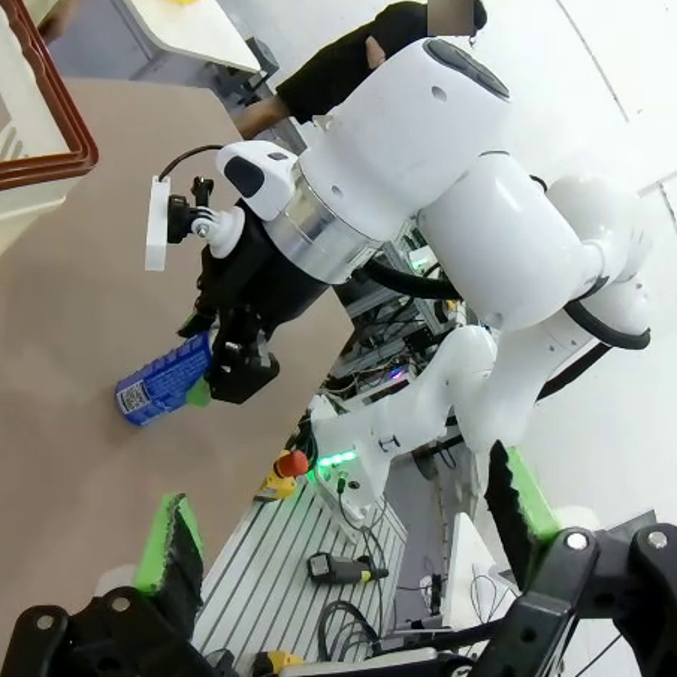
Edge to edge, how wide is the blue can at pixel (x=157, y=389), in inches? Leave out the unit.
1.9
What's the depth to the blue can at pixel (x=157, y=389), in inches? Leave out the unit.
19.0
